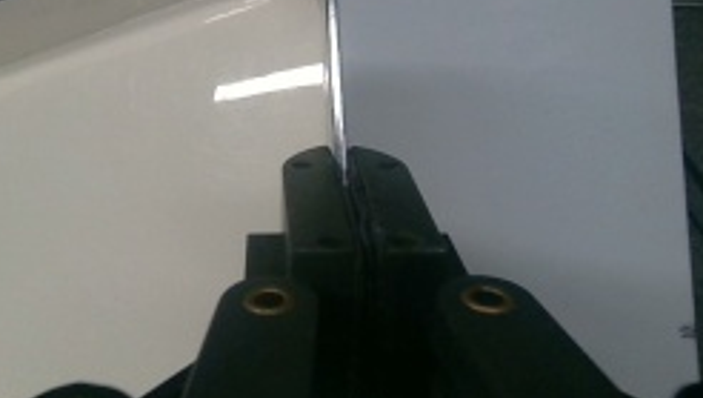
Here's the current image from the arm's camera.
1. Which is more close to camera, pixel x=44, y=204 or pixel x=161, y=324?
pixel x=161, y=324
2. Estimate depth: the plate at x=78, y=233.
About 6.9 in from the camera.
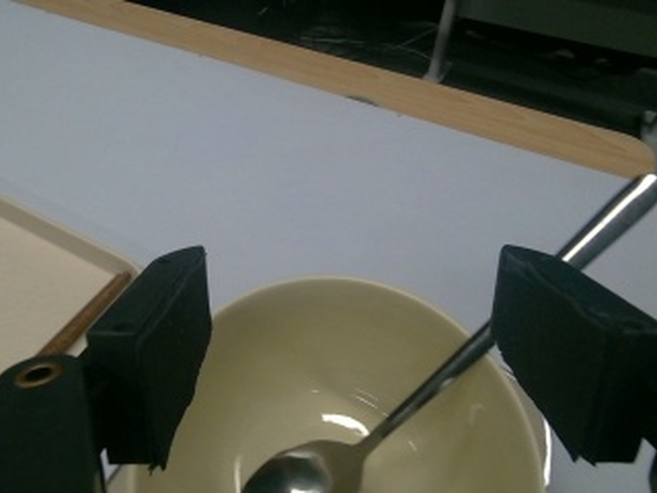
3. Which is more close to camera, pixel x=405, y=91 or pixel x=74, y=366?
pixel x=74, y=366
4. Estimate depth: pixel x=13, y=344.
About 8.5 in from the camera.
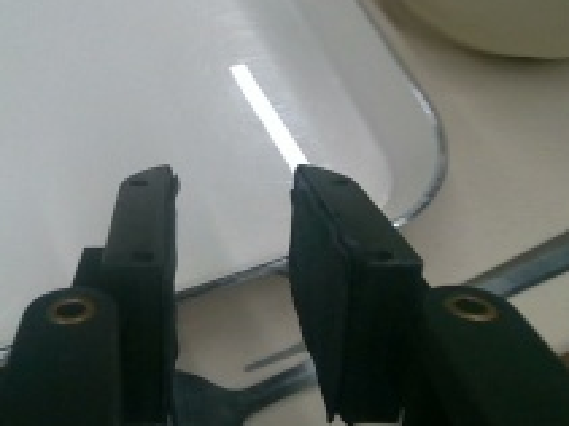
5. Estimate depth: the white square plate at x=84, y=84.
About 6.7 in from the camera.
